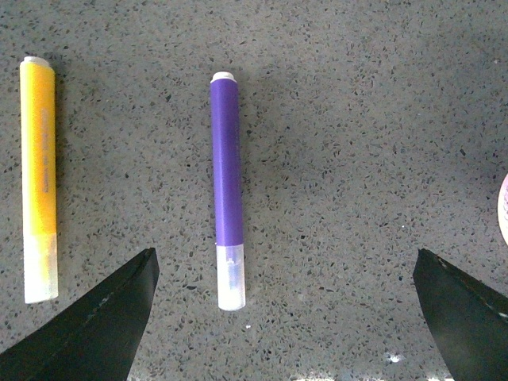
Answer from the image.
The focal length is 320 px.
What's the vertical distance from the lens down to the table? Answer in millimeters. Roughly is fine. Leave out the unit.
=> 184
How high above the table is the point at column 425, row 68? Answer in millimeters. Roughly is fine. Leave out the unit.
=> 0
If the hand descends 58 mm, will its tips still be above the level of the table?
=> Yes
